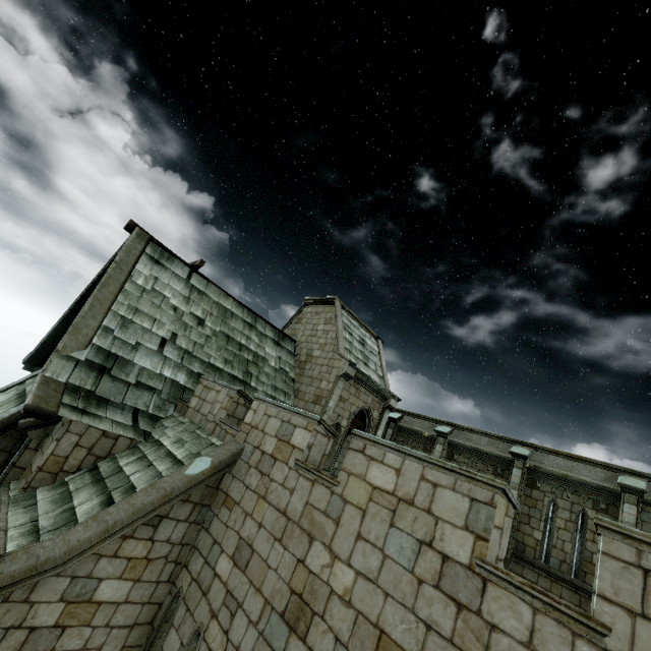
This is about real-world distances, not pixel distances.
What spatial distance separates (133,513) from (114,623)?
1980 mm

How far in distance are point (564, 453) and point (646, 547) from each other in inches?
543

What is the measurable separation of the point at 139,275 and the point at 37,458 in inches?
240

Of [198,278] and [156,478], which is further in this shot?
[198,278]

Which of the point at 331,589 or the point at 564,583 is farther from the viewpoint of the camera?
the point at 564,583

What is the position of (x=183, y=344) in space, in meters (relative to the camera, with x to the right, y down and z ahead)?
(-4.97, 0.66, 11.40)

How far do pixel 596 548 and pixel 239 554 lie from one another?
13965mm

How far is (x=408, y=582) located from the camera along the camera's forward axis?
3898 mm

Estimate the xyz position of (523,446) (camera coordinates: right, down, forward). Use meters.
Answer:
(9.19, 5.60, 15.12)

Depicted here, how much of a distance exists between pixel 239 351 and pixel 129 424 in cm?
541

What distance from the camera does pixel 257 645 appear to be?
4.64m

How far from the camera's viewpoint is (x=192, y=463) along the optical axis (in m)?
6.80

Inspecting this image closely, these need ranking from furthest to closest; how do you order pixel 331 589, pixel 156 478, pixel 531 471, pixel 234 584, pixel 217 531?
pixel 531 471 → pixel 156 478 → pixel 217 531 → pixel 234 584 → pixel 331 589

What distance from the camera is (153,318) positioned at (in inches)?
428

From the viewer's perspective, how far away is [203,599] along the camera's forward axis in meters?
5.67

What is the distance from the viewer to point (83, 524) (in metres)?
5.54

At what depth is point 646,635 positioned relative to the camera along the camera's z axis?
8.74 feet

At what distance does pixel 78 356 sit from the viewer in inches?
338

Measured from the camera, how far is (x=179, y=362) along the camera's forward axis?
10961mm

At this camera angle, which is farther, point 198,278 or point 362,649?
point 198,278

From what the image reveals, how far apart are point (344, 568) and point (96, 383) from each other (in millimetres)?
7798

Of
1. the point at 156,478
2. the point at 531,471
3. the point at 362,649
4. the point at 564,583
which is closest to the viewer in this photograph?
the point at 362,649

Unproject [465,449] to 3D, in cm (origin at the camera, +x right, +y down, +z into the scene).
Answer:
(712, 629, 1656)
